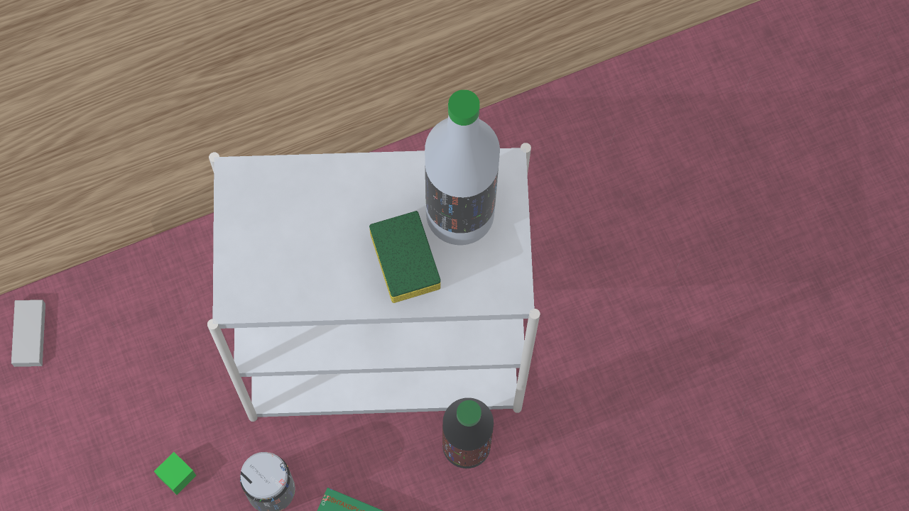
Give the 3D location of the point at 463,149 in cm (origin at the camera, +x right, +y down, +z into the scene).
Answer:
(0.9, -10.4, 171.1)

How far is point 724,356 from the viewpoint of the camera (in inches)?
92.09

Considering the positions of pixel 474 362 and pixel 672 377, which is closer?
pixel 474 362

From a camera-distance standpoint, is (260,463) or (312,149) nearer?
(260,463)

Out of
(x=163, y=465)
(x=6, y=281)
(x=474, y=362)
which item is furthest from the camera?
(x=6, y=281)

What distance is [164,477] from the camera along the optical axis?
2.24m

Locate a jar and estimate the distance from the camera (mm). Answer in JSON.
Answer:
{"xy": [267, 482], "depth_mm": 2175}

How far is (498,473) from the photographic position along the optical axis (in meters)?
2.29

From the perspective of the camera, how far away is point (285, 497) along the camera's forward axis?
2.21m

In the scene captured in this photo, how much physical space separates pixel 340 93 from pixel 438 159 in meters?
1.59

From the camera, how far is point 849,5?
2.51m

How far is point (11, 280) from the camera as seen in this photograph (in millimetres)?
3179

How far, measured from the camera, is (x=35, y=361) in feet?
7.57

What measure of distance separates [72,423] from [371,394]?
1.299ft

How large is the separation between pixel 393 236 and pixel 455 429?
35.4cm

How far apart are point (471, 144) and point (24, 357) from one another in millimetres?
875

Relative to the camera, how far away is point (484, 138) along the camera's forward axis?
172.3cm

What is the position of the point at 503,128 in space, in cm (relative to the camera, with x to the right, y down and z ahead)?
(6.8, -17.9, 244.2)
